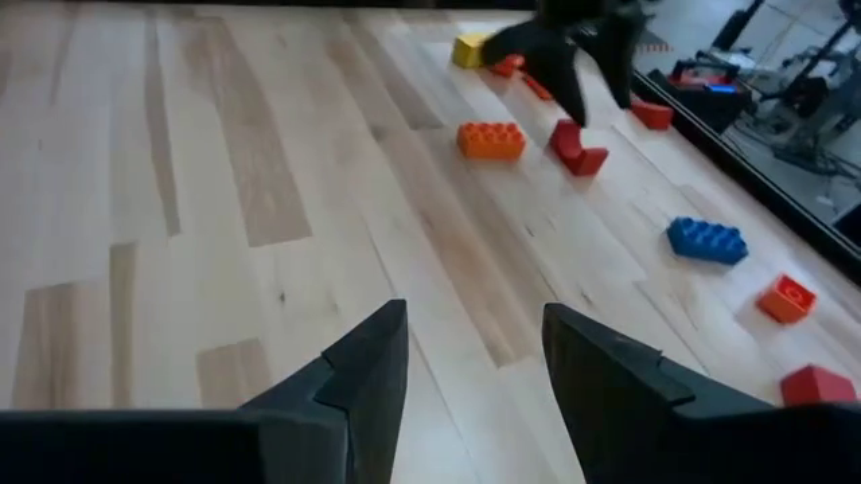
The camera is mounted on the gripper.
from the camera's view, the blue block at (704, 241) is, relative to the small square orange plastic brick at (489, 140), on the right.
Vertical direction in the photo, the small square orange plastic brick at (489, 140) to the blue block at (704, 241): down.
